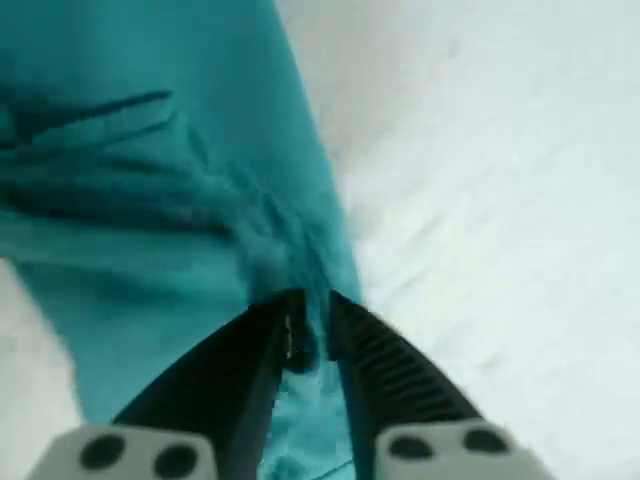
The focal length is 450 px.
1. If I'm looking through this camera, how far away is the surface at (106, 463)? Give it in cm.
approx. 6.8 cm
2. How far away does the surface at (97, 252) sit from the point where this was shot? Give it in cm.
approx. 14.5 cm
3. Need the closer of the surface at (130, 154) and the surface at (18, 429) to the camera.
the surface at (130, 154)
